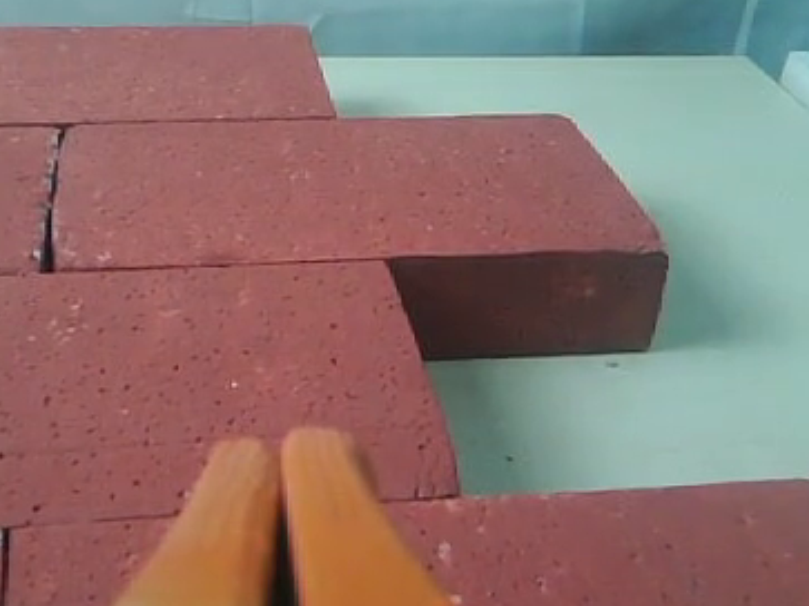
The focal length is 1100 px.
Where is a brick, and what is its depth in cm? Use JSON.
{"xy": [520, 248], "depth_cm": 41.4}
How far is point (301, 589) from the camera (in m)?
0.087
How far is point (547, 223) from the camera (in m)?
0.430
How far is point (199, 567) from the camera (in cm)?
8.7
